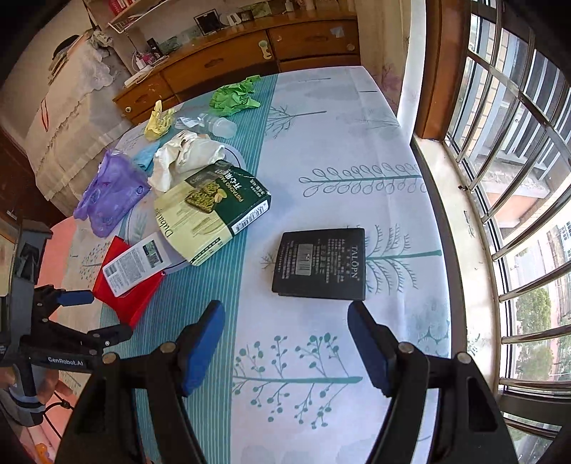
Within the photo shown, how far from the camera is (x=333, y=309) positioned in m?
0.16

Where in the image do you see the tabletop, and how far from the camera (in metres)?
(357,150), 0.218 metres

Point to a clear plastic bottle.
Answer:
(218, 125)

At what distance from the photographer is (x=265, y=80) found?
33.6cm

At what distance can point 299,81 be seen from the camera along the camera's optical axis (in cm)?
30.8

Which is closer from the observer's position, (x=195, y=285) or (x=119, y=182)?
(x=195, y=285)

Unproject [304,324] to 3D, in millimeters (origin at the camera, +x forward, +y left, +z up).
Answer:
(164, -14, -62)

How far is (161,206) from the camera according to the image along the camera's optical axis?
18.9 centimetres

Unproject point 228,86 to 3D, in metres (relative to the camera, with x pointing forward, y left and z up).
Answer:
(0.264, 0.089, 0.245)

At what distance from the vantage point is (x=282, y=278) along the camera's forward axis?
0.17 m

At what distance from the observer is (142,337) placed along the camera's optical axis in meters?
0.19

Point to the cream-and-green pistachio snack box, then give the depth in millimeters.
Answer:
(211, 211), 177 millimeters

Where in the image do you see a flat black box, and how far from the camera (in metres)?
[321, 261], 0.168 metres

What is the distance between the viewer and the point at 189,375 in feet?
0.21

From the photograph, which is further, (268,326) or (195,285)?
(195,285)

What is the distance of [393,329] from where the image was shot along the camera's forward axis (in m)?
0.15

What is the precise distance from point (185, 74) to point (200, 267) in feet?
3.04

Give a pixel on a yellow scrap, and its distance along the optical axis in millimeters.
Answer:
[159,121], 307 millimeters

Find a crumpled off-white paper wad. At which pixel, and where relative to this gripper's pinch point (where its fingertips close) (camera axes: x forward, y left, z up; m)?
(186, 157), offset (0.063, 0.103, 0.126)

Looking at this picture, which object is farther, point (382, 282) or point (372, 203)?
point (372, 203)

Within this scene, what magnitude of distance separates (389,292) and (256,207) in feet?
0.43

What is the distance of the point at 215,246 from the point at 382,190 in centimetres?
16.4

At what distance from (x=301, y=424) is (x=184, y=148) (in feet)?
0.90
